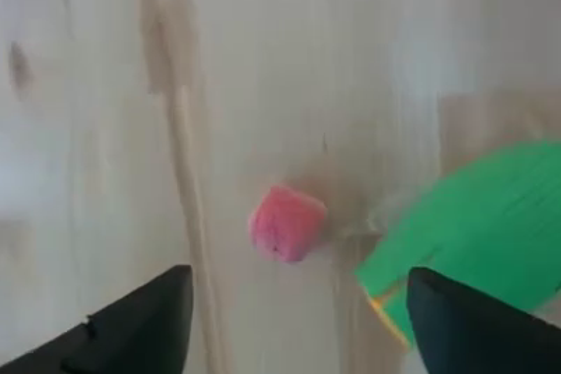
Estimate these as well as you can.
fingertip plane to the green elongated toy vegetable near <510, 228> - 4.3 cm
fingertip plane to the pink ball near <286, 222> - 7.4 cm
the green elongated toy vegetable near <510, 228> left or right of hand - Right
